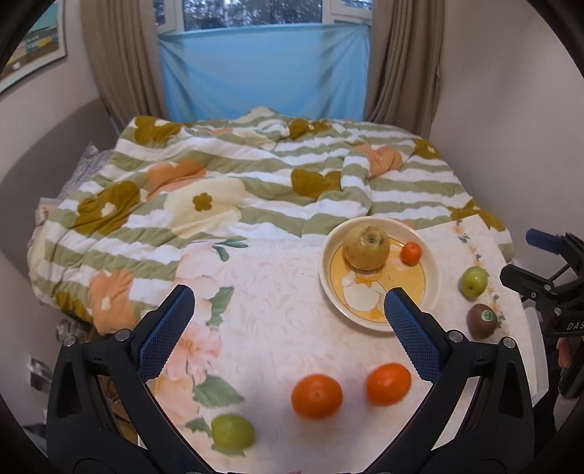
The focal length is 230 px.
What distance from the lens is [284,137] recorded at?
103.3cm

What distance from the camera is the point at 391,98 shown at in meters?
1.142

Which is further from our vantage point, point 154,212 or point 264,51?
point 264,51

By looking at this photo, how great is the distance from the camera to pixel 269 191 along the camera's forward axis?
0.732 meters

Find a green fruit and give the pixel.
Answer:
[233,432]

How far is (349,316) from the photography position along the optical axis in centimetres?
25.9

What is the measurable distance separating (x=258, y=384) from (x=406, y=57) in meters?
1.568

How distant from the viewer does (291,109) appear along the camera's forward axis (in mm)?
1350

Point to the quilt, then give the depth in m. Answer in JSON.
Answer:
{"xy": [204, 190], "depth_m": 0.699}

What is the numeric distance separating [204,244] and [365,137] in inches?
37.80

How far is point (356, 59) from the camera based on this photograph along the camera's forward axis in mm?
1107

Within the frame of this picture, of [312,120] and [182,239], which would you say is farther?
[312,120]

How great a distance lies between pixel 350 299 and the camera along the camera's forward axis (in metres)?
0.304

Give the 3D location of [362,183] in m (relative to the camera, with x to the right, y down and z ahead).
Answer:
(0.245, -0.136, 0.728)

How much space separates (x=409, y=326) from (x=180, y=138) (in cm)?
97.2

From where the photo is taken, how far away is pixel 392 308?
0.321 feet

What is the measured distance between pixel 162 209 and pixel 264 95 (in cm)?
101.0

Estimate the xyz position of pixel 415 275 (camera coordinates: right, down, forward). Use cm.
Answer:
(20.6, 8.7, 32.3)

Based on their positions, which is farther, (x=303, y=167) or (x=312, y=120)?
(x=312, y=120)
